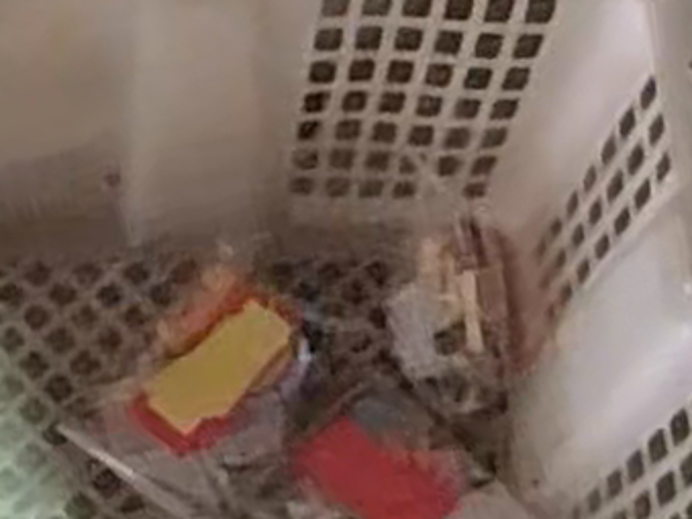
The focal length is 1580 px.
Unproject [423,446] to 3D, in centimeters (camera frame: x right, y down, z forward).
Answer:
(2.8, 7.0, 59.6)

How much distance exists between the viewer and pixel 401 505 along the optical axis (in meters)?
0.582

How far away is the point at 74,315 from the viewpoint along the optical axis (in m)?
0.626

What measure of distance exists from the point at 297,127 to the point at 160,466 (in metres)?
0.137

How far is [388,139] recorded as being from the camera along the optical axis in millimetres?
606

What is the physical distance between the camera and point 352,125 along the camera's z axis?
0.599 metres

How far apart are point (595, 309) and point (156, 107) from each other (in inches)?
6.73

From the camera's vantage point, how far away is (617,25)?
0.546m

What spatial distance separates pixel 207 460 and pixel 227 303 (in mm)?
67

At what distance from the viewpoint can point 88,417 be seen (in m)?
0.598

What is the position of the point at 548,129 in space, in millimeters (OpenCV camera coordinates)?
(74, -48, 603)

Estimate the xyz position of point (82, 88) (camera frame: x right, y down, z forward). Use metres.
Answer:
(-0.094, -0.061, 0.559)

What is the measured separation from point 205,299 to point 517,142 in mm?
134

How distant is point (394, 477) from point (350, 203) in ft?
0.382

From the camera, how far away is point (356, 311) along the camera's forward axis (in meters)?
0.631

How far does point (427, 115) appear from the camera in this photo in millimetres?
595

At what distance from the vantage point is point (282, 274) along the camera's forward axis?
0.640m

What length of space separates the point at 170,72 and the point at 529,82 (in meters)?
0.129
